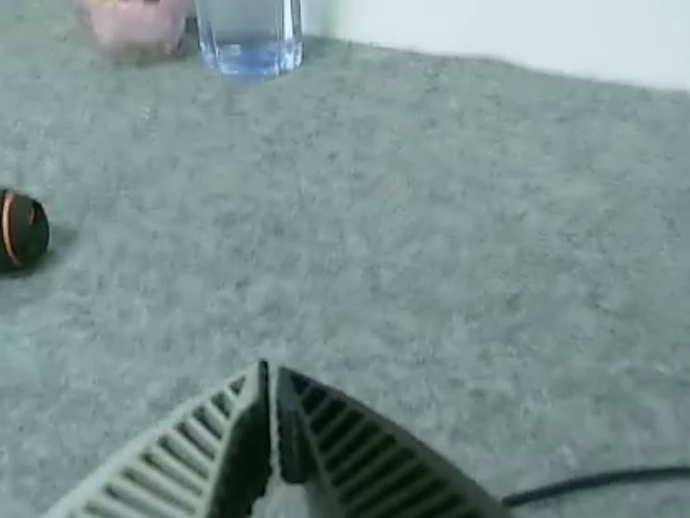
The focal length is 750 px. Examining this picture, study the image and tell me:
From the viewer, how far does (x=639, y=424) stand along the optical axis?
0.280m

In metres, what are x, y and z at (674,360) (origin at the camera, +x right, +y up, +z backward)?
(0.133, -0.041, -0.307)

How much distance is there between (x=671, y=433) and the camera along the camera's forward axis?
27.9 cm

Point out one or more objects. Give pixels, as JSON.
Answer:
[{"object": "orange ring", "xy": [10, 230]}]

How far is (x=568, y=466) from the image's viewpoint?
26.7cm

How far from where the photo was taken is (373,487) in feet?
0.313

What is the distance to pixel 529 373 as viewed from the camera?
0.970 feet

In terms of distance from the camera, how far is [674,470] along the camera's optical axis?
0.871ft

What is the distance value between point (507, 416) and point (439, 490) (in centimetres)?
19.4

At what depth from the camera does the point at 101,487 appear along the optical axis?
0.305ft

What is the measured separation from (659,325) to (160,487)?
0.275m

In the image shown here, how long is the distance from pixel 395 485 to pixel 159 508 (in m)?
0.029

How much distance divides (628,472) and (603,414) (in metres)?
0.023

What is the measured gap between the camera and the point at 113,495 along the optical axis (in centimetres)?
9.2

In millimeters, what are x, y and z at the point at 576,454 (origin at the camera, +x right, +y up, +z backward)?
(82, -69, -269)
